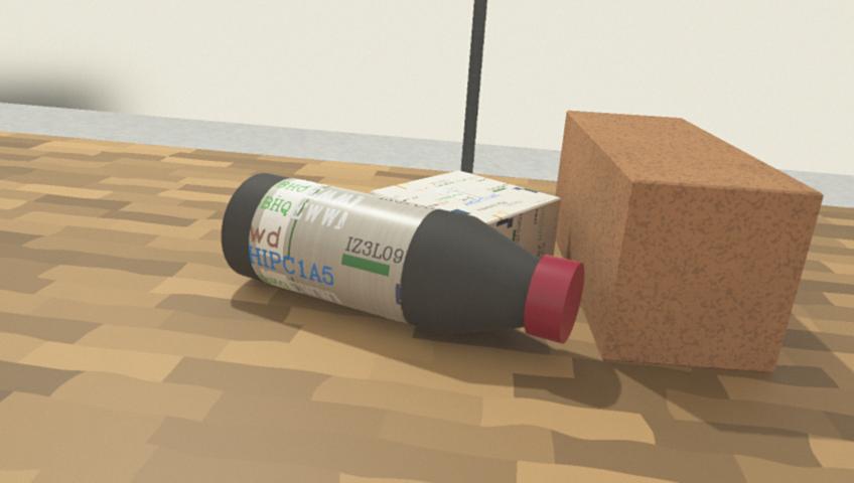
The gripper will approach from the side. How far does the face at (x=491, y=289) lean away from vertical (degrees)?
Approximately 16 degrees
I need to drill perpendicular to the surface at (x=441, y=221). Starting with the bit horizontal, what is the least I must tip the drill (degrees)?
Approximately 74 degrees
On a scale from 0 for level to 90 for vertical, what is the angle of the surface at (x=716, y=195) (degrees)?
Approximately 90 degrees
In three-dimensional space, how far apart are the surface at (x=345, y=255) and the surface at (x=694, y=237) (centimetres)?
Approximately 12 cm
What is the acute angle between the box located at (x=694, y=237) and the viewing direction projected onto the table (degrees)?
Approximately 2 degrees
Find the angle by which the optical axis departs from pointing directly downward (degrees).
Approximately 70 degrees
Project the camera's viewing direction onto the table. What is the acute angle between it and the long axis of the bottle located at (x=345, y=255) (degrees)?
Approximately 64 degrees
